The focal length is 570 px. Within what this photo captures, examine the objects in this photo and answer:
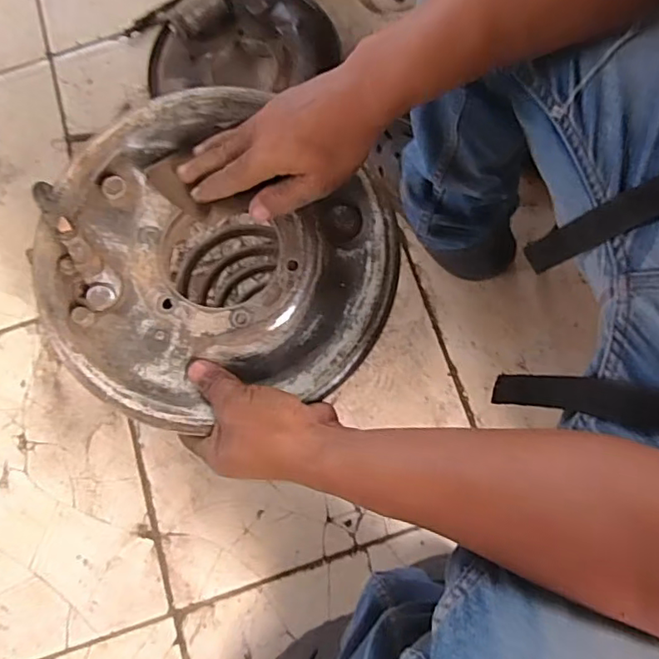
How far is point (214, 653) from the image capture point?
0.680 metres

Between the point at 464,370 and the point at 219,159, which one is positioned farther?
the point at 464,370

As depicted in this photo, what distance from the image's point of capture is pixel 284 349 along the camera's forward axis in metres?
0.451

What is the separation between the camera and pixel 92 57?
0.867 meters

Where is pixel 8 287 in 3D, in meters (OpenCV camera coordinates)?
(-0.429, -0.058, 0.797)

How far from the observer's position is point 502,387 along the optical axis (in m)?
0.451

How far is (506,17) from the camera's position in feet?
1.054

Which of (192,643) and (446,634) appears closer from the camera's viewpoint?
(446,634)

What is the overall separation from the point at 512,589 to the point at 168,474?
0.517m

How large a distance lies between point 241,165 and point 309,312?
12.1 cm

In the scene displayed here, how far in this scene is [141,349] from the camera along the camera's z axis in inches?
17.15

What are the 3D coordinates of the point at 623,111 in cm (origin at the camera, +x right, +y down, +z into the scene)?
(19.8, -14.6, 36.3)

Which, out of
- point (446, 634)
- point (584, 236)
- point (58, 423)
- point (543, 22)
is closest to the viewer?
point (446, 634)

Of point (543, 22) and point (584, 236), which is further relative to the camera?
point (584, 236)

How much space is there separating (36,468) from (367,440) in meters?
0.546

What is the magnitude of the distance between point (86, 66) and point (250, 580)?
2.500ft

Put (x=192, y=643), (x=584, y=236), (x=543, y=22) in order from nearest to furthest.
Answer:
1. (x=543, y=22)
2. (x=584, y=236)
3. (x=192, y=643)

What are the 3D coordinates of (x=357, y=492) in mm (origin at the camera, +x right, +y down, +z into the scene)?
(18, 100, 355)

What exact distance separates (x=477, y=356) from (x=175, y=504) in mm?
414

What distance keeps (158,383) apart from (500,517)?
10.23 inches

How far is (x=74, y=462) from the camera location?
73.9 cm

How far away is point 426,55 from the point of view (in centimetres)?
33.6

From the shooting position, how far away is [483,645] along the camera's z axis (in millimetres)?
277
